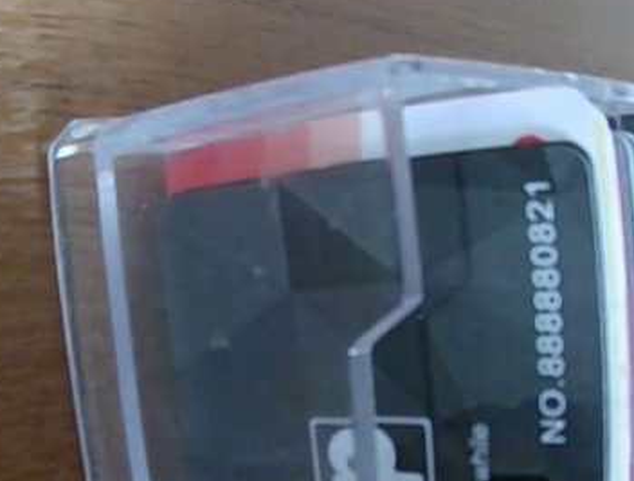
Okay, pixel x=357, y=13 versus pixel x=317, y=121: which one's closer to the camera?
Answer:
pixel x=317, y=121
Where along the depth axis is pixel x=452, y=413, counting from the camera? Answer in inches. Leave out the unit.
Answer:
2.8
i need the depth for pixel x=159, y=312
Answer in inches. Leave out the unit.
Answer:
3.4
Depth reading at pixel x=272, y=431? Answer in inches. Leave out the unit.
Answer:
3.1
Would you say pixel x=67, y=56 sits under 2 inches away from the camera? (Y/N)
Answer:
N
If I drew a straight line from pixel x=272, y=431 to pixel x=452, y=413, how long would it be? Answer in inches. Leave out the unit.
Answer:
0.8
What's the spatial distance between pixel x=357, y=13 and pixel x=159, y=312? Answer in inches. Leave out the unit.
Answer:
2.6
